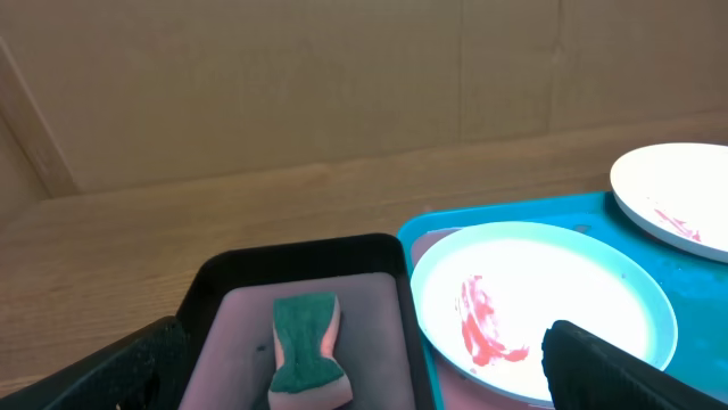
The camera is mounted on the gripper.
What vertical jog, in the end effector's frame, puts the fingertips in line with the sponge located at (309,385)? (in inches) Count down as positive. +5.3
How far ahead along the tool axis is the sponge located at (309,385) from the TCP? (in inches) 3.6
Does the sponge located at (309,385) appear on the right-hand side relative to the gripper? no
